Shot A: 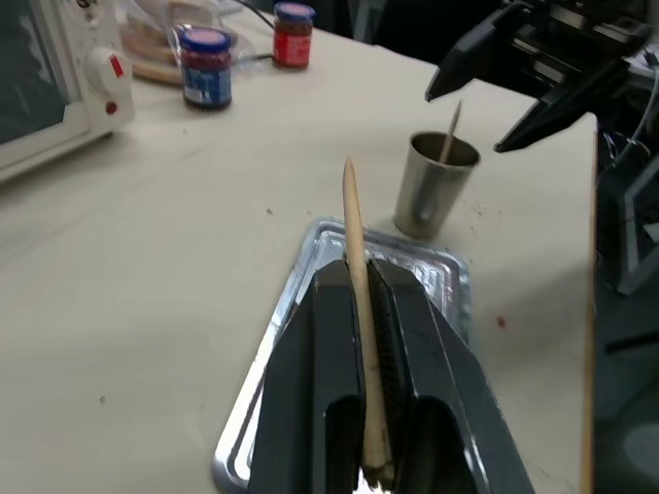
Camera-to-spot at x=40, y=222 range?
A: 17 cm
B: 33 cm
B
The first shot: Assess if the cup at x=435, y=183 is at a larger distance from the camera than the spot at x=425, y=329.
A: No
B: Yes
B
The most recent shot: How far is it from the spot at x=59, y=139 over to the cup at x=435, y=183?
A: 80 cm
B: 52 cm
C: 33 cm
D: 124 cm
C
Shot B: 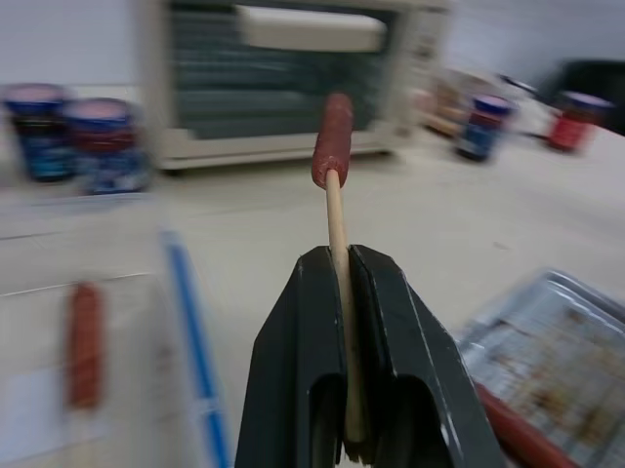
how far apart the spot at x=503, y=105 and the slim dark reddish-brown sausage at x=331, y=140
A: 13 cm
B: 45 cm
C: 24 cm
B
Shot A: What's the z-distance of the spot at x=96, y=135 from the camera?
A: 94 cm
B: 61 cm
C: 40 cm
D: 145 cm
C
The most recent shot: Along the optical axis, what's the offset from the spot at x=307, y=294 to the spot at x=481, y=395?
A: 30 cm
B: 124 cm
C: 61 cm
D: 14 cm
D
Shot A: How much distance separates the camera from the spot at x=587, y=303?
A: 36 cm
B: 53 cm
A
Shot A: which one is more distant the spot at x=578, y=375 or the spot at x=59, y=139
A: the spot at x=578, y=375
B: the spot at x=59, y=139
B
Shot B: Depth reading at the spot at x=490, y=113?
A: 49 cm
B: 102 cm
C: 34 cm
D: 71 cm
A
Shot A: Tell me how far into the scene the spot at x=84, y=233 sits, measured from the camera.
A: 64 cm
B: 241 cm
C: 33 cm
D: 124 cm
C
